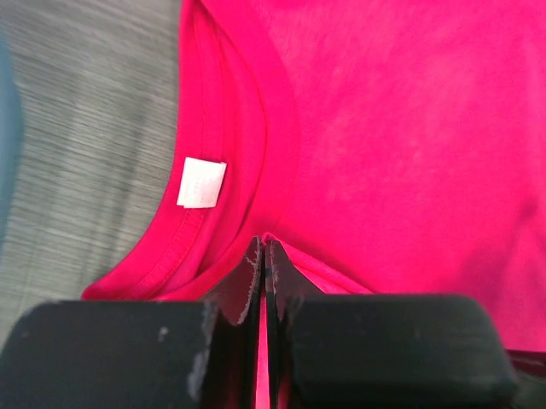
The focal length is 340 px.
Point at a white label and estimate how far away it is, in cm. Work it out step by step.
Pixel: (201, 175)
Endpoints: (197, 207), (206, 161)
Size in pixels = √((206 − 197)² + (207 − 161)²) = 47 px
True size ≈ 2.5 cm
Distance from the camera = focal length × true size ÷ size in pixels = 340 × 2.5 ÷ 47 = 18.1 cm
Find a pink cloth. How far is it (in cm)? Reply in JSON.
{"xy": [376, 128], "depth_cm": 21.2}
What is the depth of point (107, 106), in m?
0.181
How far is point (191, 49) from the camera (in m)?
0.182
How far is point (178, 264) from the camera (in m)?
0.192
